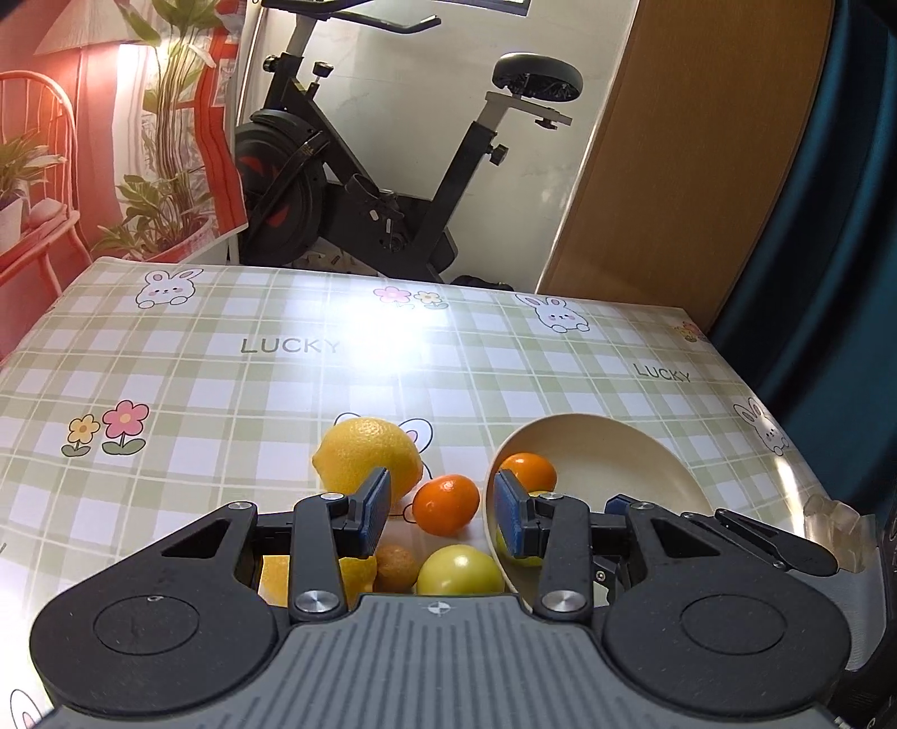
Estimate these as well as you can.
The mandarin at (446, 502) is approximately 37 mm in width.
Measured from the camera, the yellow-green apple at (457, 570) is 196 mm away.
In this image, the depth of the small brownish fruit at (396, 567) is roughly 211 mm.
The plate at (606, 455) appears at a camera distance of 324 mm.
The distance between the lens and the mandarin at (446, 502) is 241 mm.
